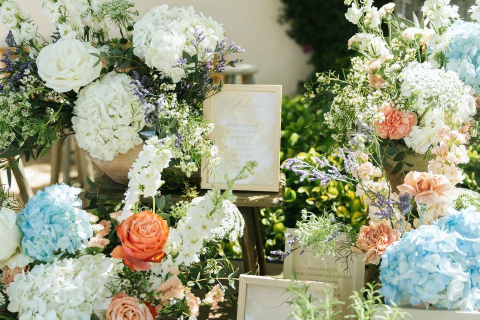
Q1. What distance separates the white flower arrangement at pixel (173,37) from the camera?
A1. Estimated at 159.4 centimetres.

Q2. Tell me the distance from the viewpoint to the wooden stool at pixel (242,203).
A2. Roughly 165.0 centimetres.

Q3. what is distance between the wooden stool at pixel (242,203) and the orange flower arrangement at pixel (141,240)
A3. Around 34.9 centimetres, point to point.

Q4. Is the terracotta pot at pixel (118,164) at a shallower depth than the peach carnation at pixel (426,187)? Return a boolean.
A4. False

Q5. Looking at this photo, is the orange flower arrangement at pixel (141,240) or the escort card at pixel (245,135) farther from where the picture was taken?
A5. Probably the escort card.

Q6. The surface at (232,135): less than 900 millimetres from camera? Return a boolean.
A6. False

